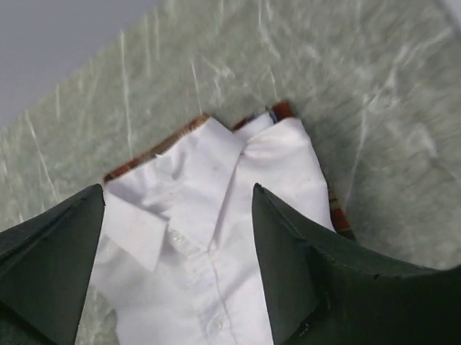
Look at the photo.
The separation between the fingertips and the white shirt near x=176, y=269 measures 9 inches.
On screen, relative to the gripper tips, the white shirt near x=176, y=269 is lower.
